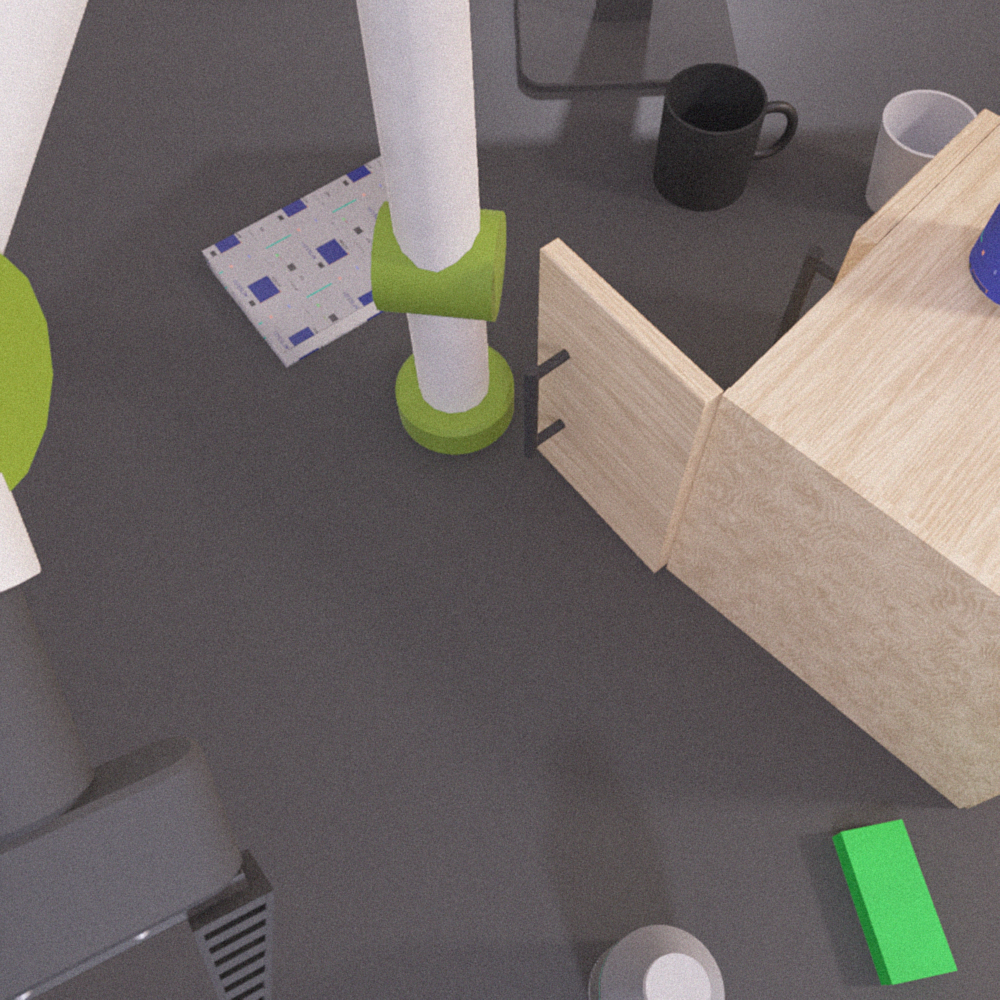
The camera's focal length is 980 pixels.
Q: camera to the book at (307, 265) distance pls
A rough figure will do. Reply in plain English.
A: The z-distance from the camera to the book at (307, 265) is 87 cm.
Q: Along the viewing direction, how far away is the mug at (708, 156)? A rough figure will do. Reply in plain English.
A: As far as I can tell, the mug at (708, 156) is 85 cm from the camera.
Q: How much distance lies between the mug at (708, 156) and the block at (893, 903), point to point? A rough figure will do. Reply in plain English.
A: The real-world distance between the mug at (708, 156) and the block at (893, 903) is approximately 60 cm.
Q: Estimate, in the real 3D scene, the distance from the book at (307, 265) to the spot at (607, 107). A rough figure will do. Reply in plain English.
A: The distance separating the book at (307, 265) and the spot at (607, 107) is roughly 35 cm.
